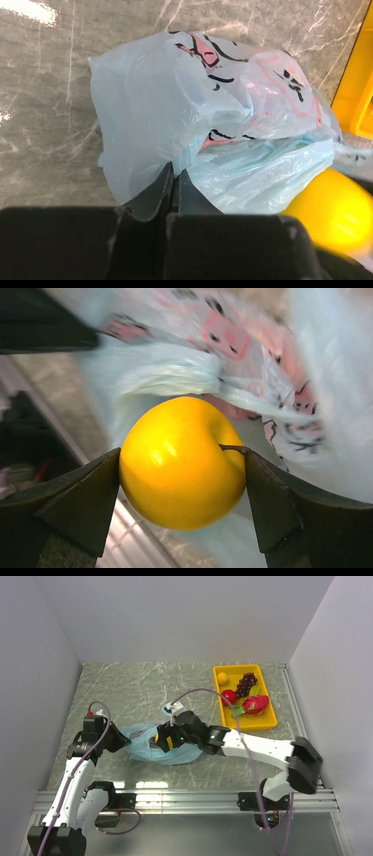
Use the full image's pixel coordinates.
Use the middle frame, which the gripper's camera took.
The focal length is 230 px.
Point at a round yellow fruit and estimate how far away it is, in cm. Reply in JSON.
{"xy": [175, 480], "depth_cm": 11.9}
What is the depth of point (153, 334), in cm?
19.7
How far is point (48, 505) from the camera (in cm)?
7.2
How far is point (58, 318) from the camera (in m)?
0.18
